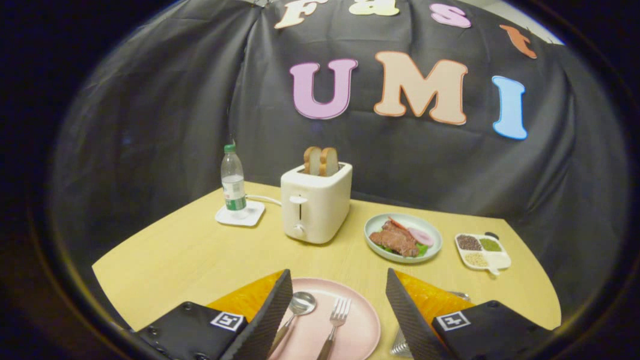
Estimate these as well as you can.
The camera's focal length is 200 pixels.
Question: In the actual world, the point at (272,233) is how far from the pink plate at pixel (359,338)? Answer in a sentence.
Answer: The real-world distance between the point at (272,233) and the pink plate at pixel (359,338) is approximately 34.3 cm.

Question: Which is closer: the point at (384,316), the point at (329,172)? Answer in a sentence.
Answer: Between the point at (329,172) and the point at (384,316), the nearer to the camera turns out to be the point at (384,316).

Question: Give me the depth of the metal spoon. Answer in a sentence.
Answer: Relative to the camera, the metal spoon sits at a depth of 23.9 cm.

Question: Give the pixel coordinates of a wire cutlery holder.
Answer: No wire cutlery holder in view, so I can't say.

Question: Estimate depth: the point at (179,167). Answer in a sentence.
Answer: The distance from the camera to the point at (179,167) comes out to 80.6 cm.

